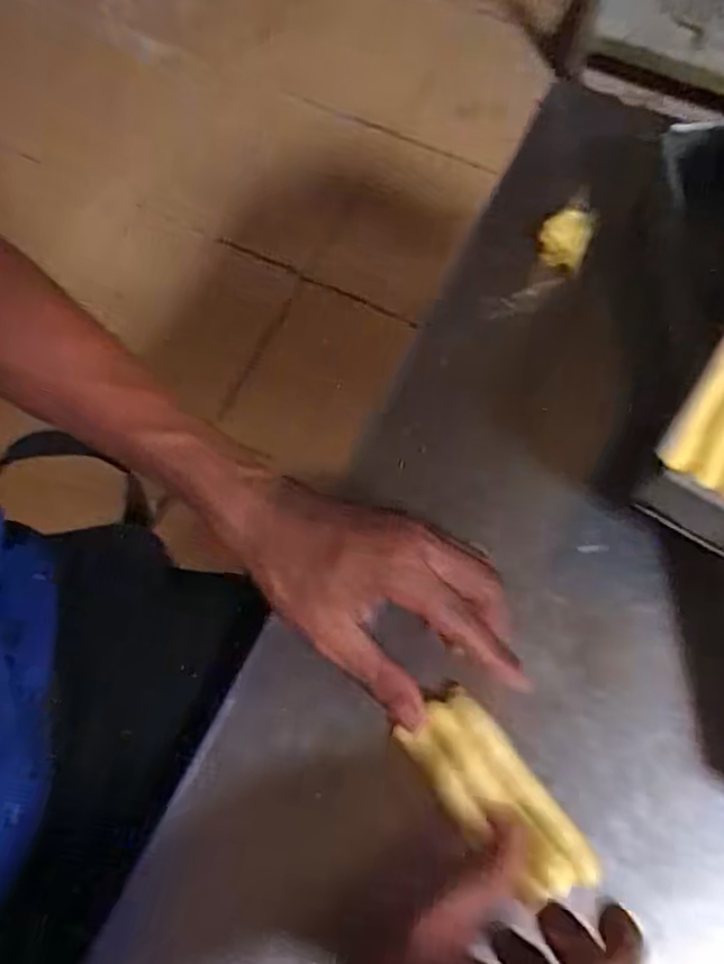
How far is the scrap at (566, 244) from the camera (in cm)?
47.3
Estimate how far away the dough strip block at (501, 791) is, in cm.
37.1
